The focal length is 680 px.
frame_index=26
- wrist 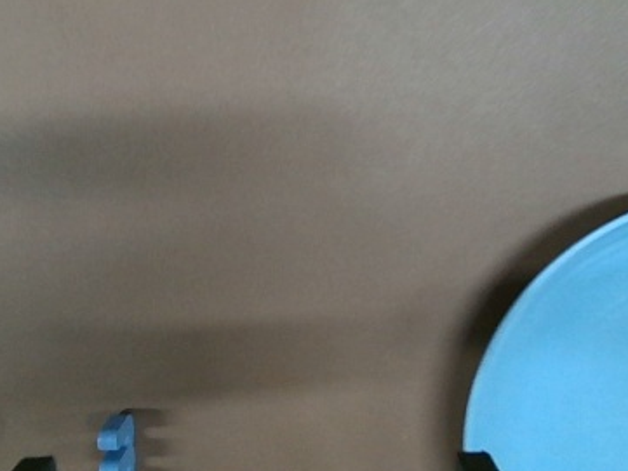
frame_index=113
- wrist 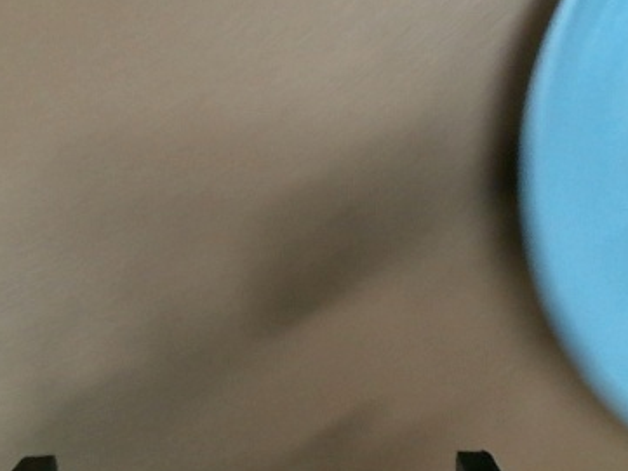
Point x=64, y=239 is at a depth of 0.208 m.
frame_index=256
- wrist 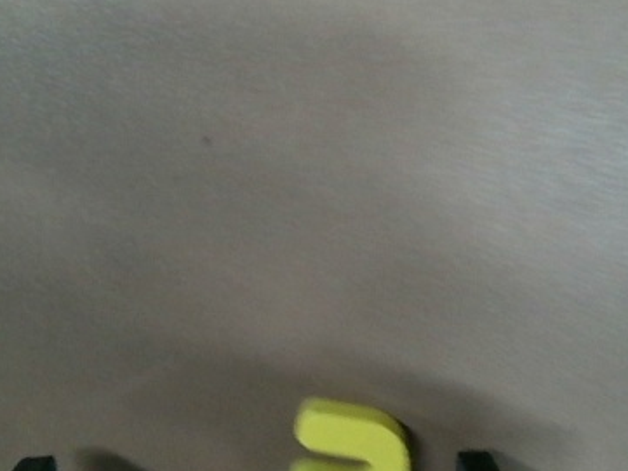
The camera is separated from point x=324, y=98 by 0.138 m.
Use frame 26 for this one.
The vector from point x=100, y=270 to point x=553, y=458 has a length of 0.207 m.
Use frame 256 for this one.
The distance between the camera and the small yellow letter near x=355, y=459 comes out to 0.148 m.
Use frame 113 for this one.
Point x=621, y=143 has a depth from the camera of 0.194 m.
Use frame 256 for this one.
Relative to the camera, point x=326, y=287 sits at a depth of 0.144 m.
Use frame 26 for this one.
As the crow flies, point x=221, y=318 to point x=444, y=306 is 0.093 m.
